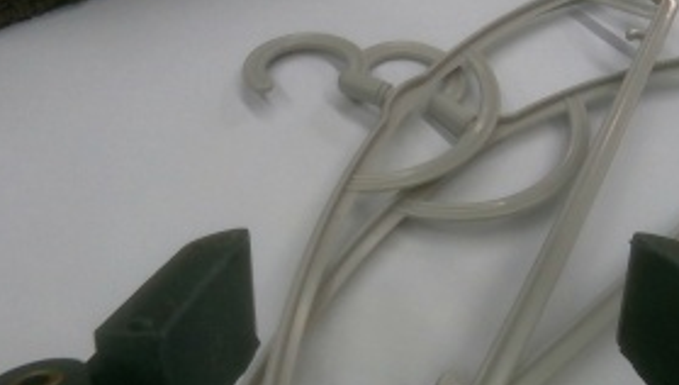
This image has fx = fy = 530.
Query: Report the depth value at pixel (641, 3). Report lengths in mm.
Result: around 302 millimetres
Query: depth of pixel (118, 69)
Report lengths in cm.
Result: around 29.3 centimetres
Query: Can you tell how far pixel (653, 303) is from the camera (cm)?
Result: around 8.4 centimetres
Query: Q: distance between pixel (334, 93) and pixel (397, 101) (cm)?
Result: around 3.5 centimetres
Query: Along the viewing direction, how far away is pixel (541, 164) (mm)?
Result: around 253 millimetres
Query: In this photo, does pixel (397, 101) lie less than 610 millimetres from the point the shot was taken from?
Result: yes
